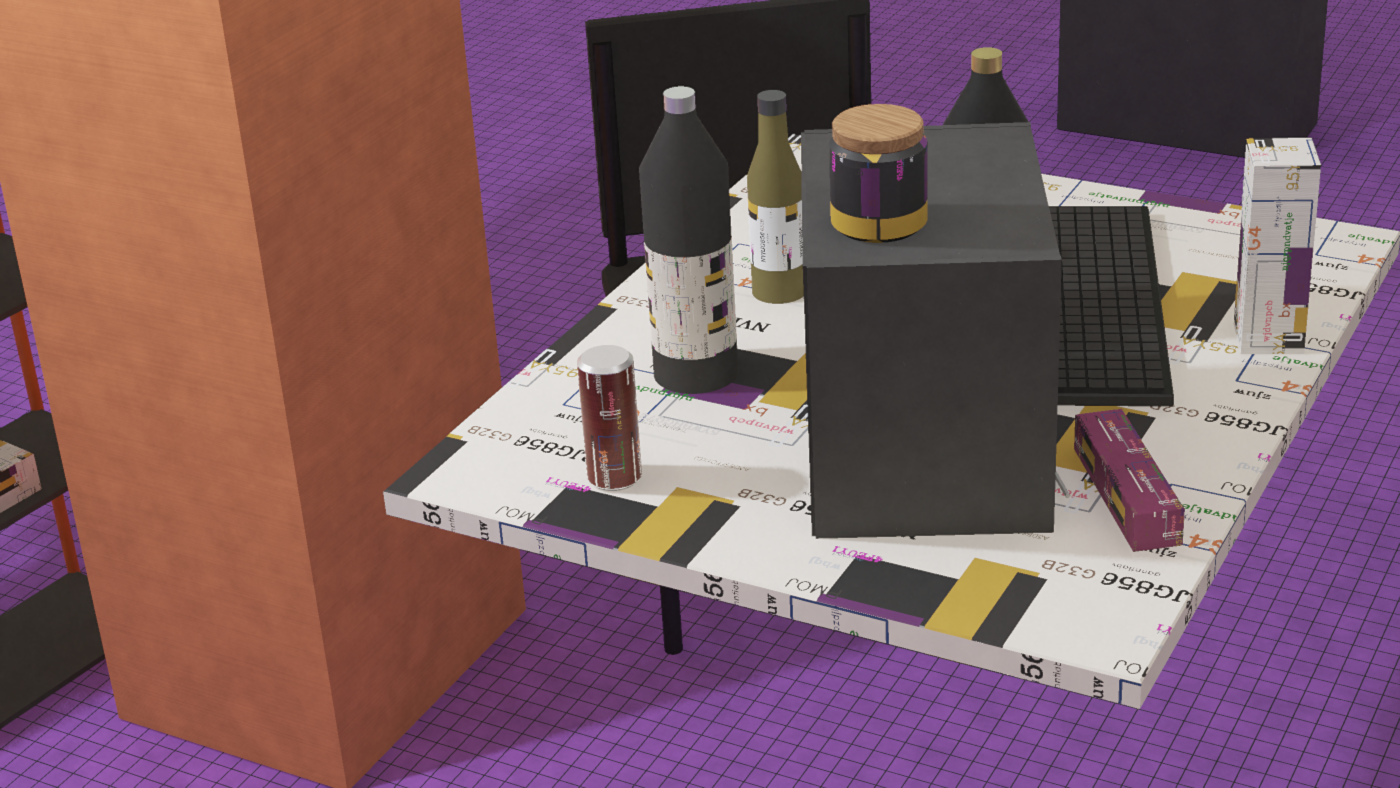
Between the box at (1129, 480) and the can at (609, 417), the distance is 0.48 m.
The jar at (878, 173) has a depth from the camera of 1.98 m.
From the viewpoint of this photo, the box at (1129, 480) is 2.11 m away.
